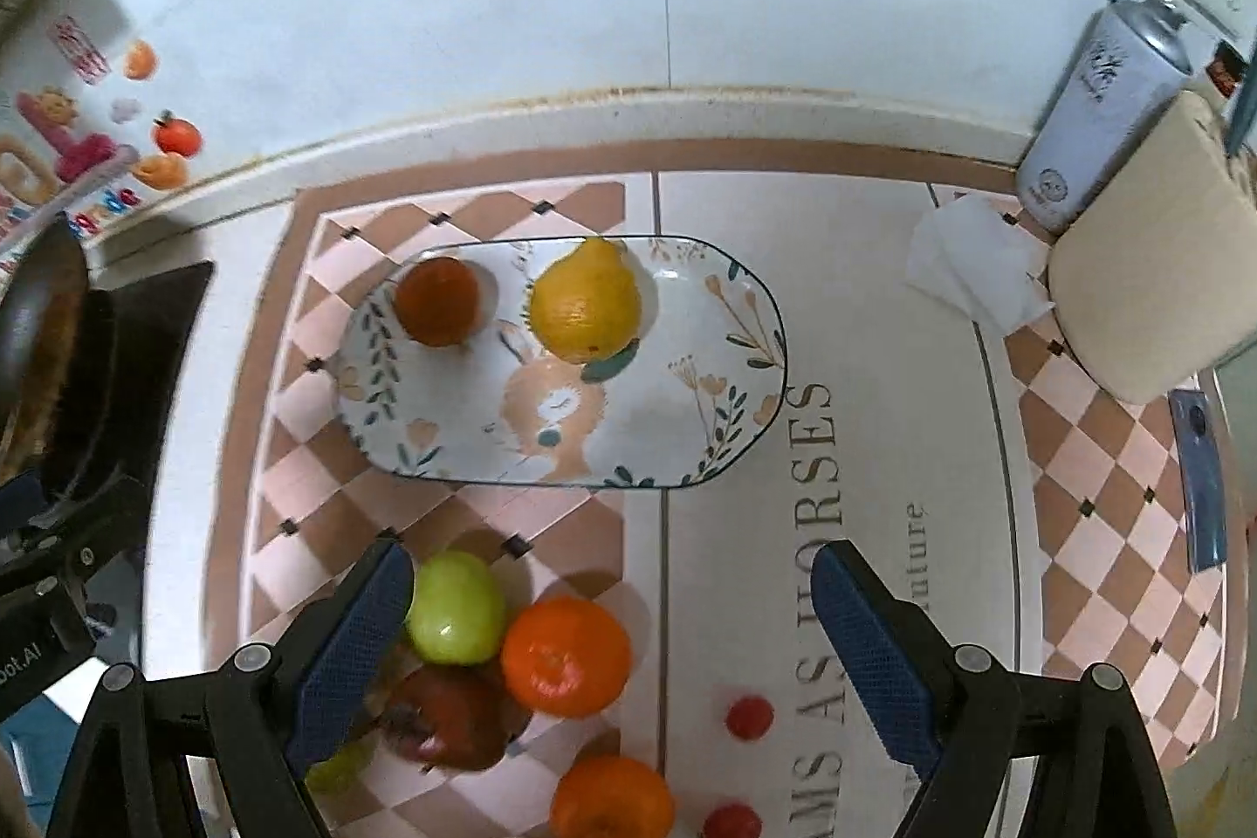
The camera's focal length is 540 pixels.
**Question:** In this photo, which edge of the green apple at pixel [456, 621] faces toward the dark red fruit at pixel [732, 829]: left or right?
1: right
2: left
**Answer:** 1: right

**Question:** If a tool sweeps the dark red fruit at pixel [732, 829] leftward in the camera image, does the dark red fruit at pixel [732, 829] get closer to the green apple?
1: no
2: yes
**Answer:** 2: yes

